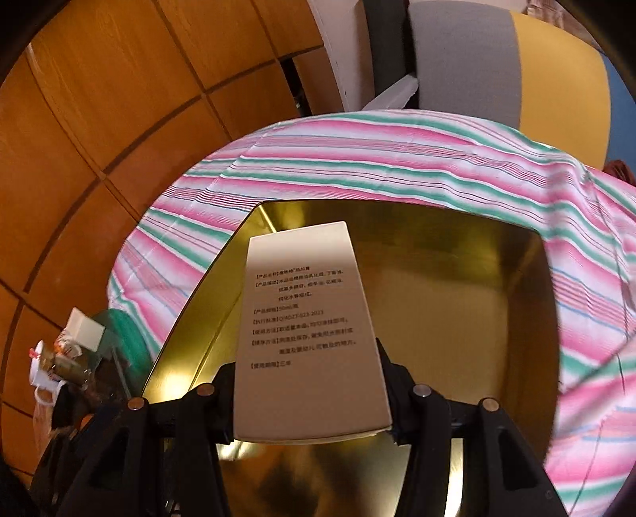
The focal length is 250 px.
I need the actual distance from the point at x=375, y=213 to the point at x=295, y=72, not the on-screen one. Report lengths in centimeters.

approximately 95.9 cm

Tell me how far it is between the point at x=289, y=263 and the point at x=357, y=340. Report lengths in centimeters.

approximately 4.5 cm

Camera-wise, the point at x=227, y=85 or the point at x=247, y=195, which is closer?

the point at x=247, y=195

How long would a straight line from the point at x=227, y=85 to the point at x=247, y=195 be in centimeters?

approximately 56.9 cm

